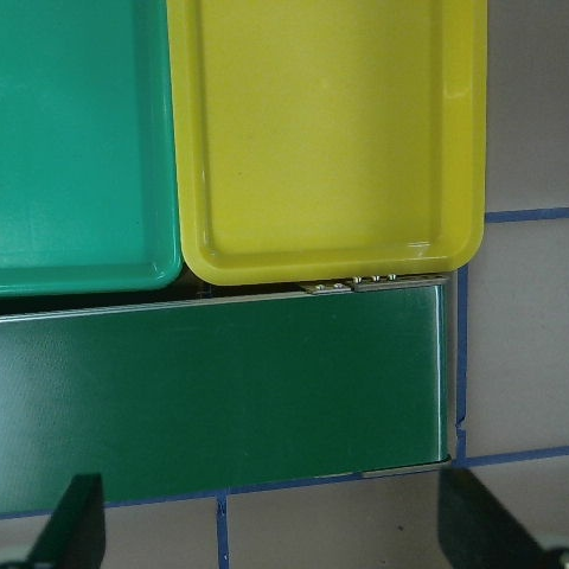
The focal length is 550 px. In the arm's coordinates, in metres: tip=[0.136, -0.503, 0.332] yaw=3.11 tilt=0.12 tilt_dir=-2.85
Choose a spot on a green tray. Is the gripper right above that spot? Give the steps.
Green tray: pixel (8, 121)
Going straight down, the gripper lands at: (205, 336)
Error right in the image ≈ -0.152 m
Error up in the image ≈ 0.173 m
Image right, in the arm's axes = (cos(yaw), sin(yaw)) = (cos(3.11), sin(3.11)) = (-1.000, 0.032)
Image up, in the arm's axes = (-sin(yaw), cos(yaw)) = (-0.032, -1.000)
Move = error right × image right + error up × image up = -0.152 × (-1.000, 0.032) + 0.173 × (-0.032, -1.000) = (0.146, -0.178) m
New position = tip + move = (0.136, -0.503) + (0.146, -0.178) = (0.282, -0.681) m
Distance to move = √(0.146² + (-0.178)²) = 0.230 m
Lined up (within 0.02 m)? 0.230 ≥ 0.02, so no
